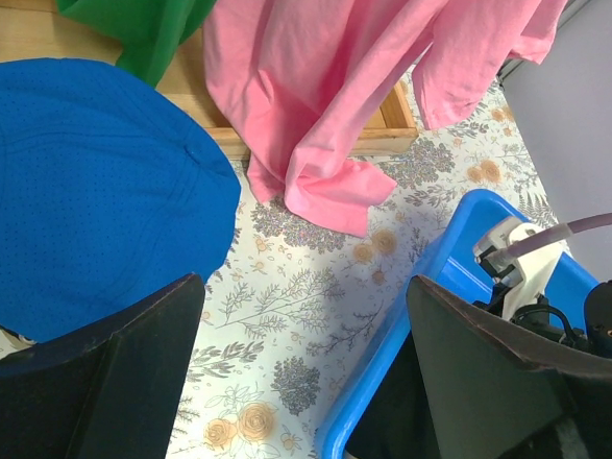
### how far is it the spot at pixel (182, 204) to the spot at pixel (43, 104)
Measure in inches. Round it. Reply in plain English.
Just about 4 inches.

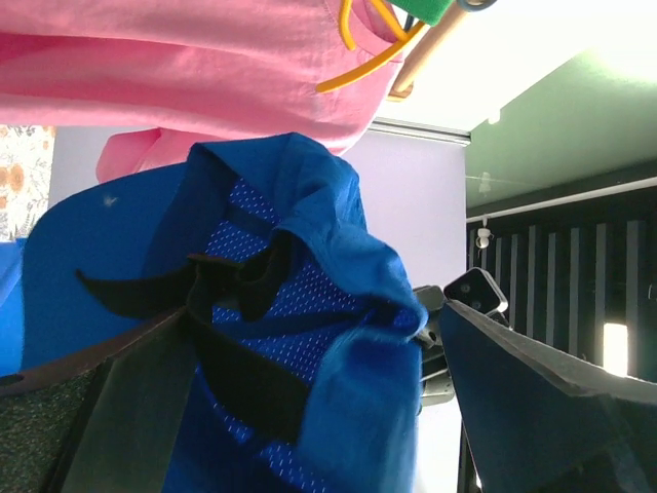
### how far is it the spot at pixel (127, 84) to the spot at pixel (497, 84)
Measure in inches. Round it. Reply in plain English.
Just about 30 inches.

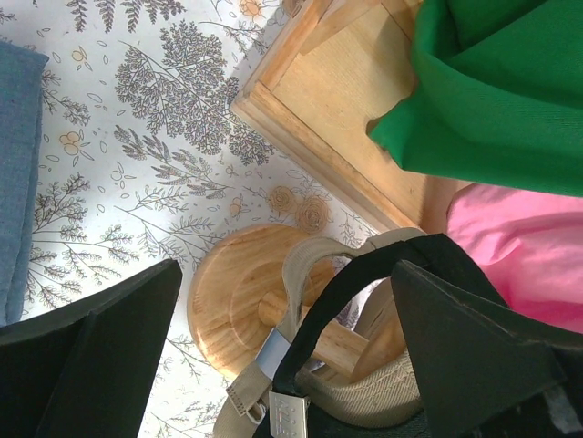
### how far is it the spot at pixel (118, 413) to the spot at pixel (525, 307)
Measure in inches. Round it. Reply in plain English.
Just about 18 inches.

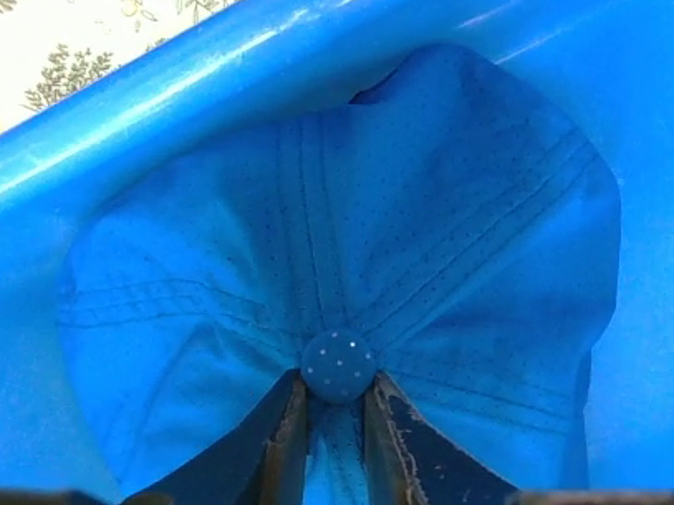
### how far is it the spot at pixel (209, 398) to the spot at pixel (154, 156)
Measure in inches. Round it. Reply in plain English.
Just about 3 inches.

